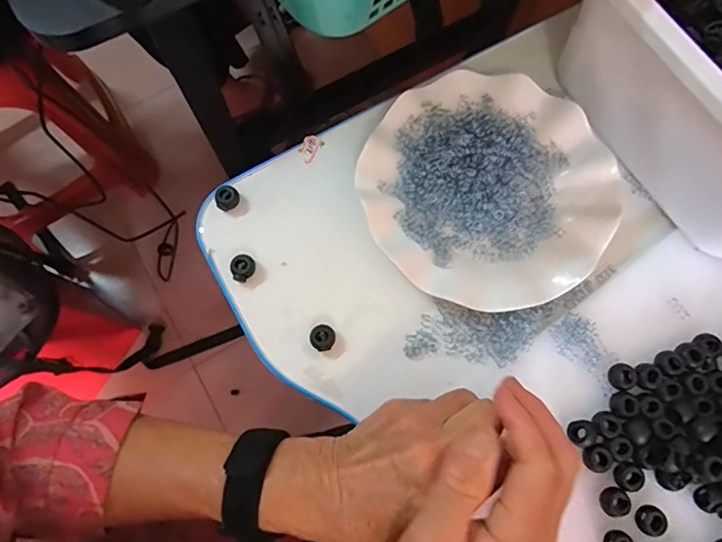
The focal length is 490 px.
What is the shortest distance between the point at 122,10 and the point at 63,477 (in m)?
0.275

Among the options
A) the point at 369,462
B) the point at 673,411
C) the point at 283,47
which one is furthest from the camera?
the point at 283,47

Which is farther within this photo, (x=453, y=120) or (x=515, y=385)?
(x=453, y=120)

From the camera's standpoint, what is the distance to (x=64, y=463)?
276 mm

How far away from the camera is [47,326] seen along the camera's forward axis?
672 millimetres

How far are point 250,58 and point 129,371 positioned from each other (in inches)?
25.92

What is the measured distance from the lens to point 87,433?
0.289m

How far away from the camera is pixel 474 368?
34.7 centimetres

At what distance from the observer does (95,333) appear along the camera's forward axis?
3.002 ft

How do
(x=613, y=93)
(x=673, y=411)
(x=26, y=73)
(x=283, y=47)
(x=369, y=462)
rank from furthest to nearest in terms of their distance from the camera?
1. (x=26, y=73)
2. (x=283, y=47)
3. (x=613, y=93)
4. (x=673, y=411)
5. (x=369, y=462)

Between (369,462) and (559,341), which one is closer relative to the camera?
(369,462)

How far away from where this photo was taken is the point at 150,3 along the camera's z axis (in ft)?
1.003

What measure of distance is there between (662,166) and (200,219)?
340mm

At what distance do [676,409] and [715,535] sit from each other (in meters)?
0.081

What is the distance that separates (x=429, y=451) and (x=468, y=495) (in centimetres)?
3.3

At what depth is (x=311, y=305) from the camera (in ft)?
1.185

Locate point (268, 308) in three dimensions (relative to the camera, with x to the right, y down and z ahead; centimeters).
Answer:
(-6.7, 2.7, 35.8)

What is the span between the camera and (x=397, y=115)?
37.6cm

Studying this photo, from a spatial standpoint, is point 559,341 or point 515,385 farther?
point 559,341

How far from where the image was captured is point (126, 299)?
1088mm

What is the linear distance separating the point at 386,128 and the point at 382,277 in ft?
0.373

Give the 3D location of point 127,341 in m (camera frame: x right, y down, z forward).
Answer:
(-0.458, 0.137, 0.966)

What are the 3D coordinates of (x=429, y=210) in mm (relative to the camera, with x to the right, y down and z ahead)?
(51, -45, 366)
